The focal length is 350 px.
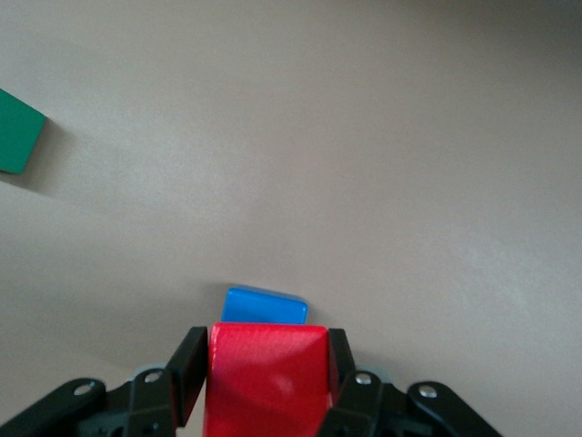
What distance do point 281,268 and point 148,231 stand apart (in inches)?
4.06

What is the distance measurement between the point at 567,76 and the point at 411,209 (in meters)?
0.178

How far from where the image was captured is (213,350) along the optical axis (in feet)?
0.472

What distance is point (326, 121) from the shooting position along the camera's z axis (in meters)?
0.278

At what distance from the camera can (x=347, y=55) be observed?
285 millimetres

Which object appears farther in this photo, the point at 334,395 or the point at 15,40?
the point at 15,40

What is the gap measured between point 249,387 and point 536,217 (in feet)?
0.848

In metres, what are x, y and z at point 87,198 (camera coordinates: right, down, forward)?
(-0.155, -0.016, 0.264)

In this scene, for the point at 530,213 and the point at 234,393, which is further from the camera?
the point at 530,213

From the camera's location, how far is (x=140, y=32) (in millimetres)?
281

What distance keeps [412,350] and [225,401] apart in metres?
0.168

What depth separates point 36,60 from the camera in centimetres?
27.5

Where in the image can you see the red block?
[265,378]

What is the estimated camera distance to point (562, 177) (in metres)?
0.281

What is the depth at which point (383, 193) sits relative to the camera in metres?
0.273

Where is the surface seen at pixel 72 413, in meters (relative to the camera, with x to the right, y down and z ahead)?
(-0.062, 0.054, 0.098)

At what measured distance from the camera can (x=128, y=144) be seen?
0.270m

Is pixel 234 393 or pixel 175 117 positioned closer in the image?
pixel 234 393
